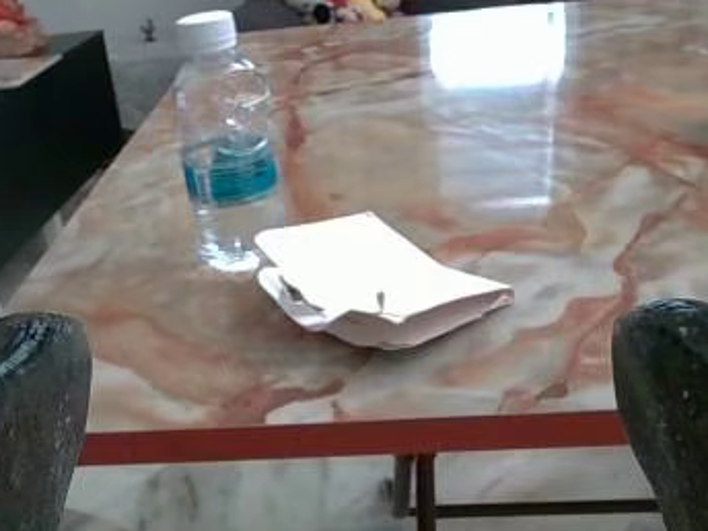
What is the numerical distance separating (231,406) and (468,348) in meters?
0.105

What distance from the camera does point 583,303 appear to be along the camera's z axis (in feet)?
1.291

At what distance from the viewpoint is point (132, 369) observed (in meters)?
0.368

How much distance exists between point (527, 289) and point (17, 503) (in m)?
0.356

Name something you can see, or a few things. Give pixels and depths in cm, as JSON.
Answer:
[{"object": "bottle", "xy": [227, 145], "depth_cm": 41.6}, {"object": "folded paper", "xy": [371, 278], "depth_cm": 37.5}]

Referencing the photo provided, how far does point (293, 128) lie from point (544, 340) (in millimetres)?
369

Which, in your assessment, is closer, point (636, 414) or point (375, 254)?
point (636, 414)

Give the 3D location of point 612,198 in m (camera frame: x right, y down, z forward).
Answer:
(0.150, -0.039, 0.500)

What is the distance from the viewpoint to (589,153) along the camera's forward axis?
0.572 meters

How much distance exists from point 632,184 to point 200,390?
11.96 inches

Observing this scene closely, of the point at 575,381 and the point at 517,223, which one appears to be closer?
the point at 575,381

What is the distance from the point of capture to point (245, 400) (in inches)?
13.47

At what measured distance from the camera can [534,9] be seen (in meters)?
1.047

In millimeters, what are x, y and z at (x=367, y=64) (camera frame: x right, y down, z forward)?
(13, -206, 862)

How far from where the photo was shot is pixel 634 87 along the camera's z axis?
70.2cm

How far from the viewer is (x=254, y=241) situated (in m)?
0.439

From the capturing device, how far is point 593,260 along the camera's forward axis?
1.415 feet

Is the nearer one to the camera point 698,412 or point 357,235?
point 698,412
